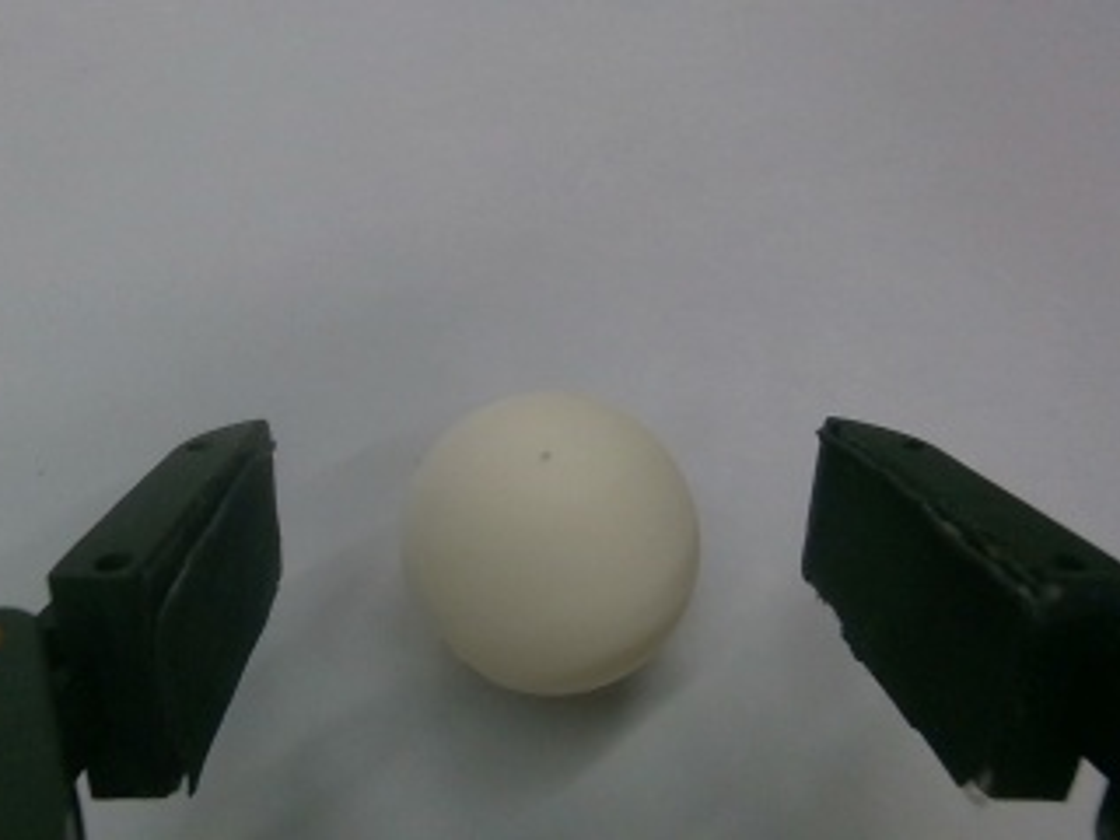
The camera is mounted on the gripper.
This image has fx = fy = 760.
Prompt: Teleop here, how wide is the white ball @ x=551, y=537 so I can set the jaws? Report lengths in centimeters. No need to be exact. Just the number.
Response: 4

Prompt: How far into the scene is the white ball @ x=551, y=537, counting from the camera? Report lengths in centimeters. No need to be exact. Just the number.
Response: 8

